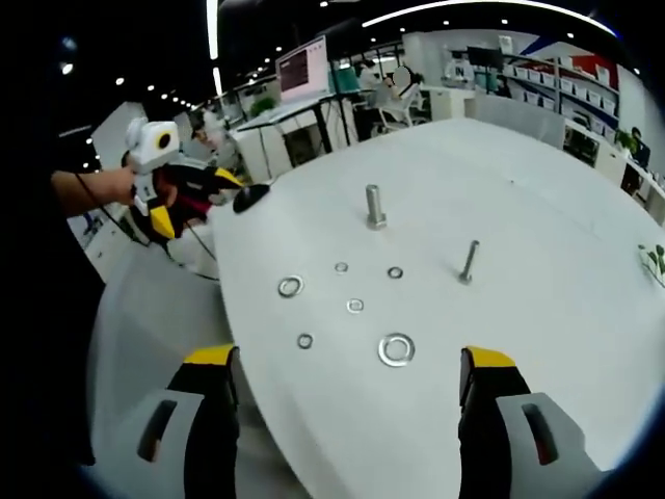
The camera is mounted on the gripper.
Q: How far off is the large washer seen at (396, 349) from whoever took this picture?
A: 194mm
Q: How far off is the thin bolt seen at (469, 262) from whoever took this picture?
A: 208mm
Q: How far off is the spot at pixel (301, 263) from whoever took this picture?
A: 307mm
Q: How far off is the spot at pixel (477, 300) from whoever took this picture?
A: 206mm
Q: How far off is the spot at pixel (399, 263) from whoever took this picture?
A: 270mm
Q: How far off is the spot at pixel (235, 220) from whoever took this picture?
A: 453mm
